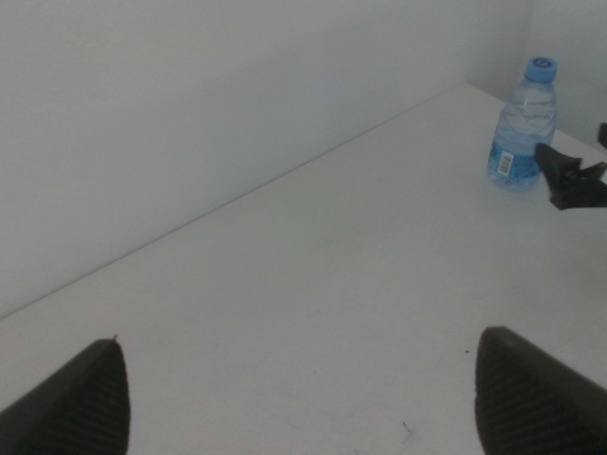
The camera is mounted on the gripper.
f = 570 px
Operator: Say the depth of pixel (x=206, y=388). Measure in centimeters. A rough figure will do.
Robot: 56 cm.
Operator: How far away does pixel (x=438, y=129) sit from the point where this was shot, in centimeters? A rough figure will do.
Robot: 84 cm.
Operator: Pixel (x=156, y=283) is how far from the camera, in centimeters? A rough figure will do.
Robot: 66 cm.
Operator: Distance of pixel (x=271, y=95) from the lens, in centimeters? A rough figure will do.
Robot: 69 cm.
